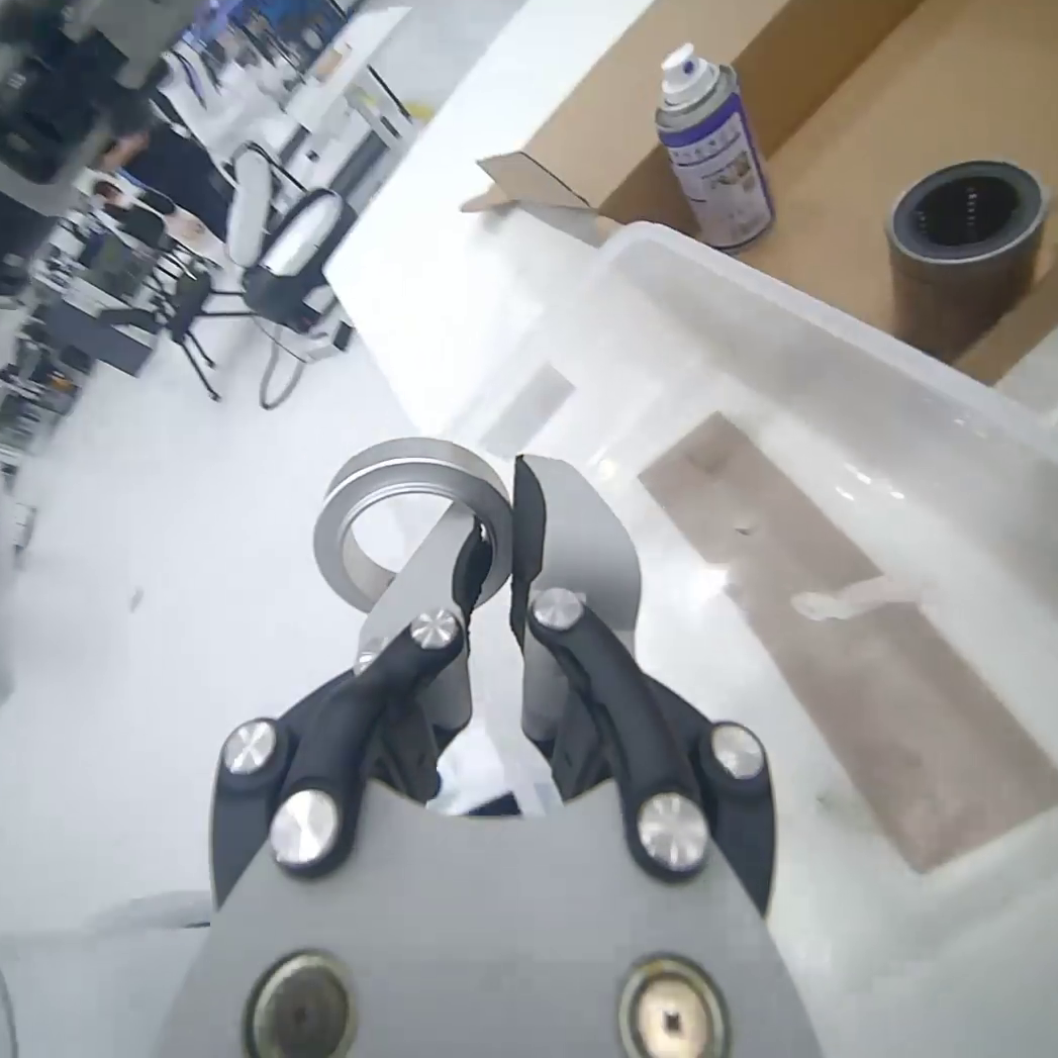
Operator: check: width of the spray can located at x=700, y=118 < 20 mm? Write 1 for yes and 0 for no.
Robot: 0
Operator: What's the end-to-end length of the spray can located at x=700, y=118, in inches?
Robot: Probably 4.4 in.
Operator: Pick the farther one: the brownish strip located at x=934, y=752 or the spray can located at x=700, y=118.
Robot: The spray can, I'd say.
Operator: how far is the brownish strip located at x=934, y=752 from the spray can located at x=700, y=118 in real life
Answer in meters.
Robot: 0.299 m or so.
